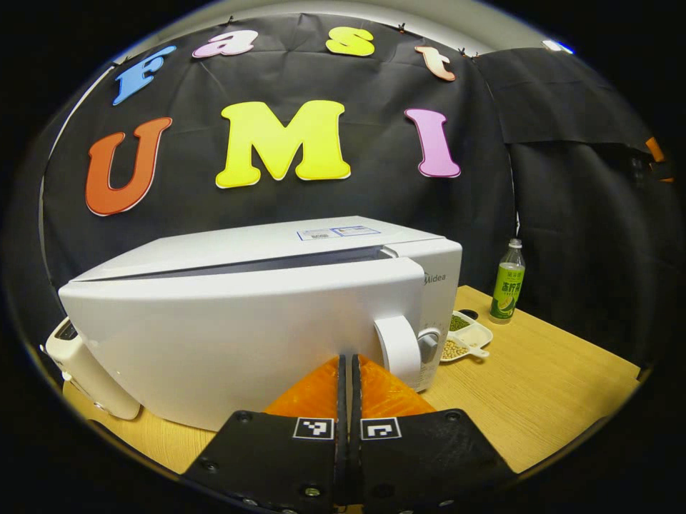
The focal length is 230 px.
Need depth of point (x=361, y=385) from the camera. Reply in plain English. Point (x=361, y=385) lies at roughly 98 millimeters from the camera.
Need depth of point (x=199, y=391) from the camera. Reply in plain English. Point (x=199, y=391) lies at roughly 122 millimeters from the camera.
Need depth of point (x=461, y=310) from the camera. Reply in plain English. Point (x=461, y=310) lies at roughly 474 millimeters from the camera.
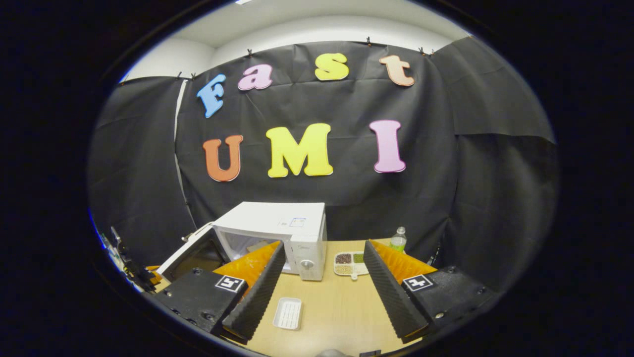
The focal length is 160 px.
Need depth of point (x=184, y=191) from the camera. Reply in plain English. Point (x=184, y=191) lies at roughly 926 millimeters from the camera.
Need depth of point (x=429, y=145) from the camera. Reply in plain English. Point (x=429, y=145) lies at roughly 695 millimeters from the camera.
Need depth of point (x=198, y=192) from the camera. Reply in plain English. Point (x=198, y=192) lies at roughly 911 millimeters from the camera.
